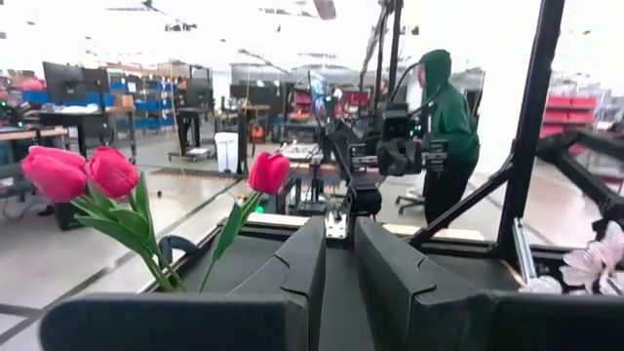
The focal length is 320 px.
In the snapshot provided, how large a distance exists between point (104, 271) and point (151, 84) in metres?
4.070

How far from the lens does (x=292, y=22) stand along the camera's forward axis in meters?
4.925

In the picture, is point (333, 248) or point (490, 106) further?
point (490, 106)

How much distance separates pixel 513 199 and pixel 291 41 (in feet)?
16.033

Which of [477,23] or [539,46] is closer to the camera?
[539,46]

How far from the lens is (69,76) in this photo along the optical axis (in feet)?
11.779

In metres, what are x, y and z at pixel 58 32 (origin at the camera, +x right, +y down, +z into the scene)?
(-3.564, -2.036, 4.372)

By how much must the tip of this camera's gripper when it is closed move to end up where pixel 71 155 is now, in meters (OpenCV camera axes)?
(-0.221, -0.039, 0.163)

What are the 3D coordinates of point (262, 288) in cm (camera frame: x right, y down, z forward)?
(-1.0, 2.1, 6.1)

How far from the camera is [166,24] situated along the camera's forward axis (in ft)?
16.965

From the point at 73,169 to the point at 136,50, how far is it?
19.300ft

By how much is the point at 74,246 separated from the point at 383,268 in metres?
3.280

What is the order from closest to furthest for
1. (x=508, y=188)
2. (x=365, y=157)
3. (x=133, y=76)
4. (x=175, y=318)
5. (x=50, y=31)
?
(x=175, y=318)
(x=365, y=157)
(x=508, y=188)
(x=50, y=31)
(x=133, y=76)

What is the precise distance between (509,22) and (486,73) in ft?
2.442

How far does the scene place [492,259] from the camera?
0.764m

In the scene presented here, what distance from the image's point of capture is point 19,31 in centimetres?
410.8

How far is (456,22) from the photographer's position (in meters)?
4.739

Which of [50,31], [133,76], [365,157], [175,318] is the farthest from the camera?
[133,76]

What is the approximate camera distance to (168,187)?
426.0 centimetres

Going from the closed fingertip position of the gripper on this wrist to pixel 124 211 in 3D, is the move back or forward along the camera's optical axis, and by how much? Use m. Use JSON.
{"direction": "forward", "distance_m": 0.177}

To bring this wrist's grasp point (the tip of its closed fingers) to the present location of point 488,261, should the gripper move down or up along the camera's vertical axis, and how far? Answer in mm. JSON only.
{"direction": "down", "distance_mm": 181}

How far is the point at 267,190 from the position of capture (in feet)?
1.079

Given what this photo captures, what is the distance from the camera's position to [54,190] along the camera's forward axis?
256 mm

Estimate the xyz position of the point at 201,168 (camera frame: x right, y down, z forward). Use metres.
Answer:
(-1.875, -0.169, 5.256)

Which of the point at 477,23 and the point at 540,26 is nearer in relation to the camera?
the point at 540,26

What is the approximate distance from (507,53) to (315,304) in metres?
5.834

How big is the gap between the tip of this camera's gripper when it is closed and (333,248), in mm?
708
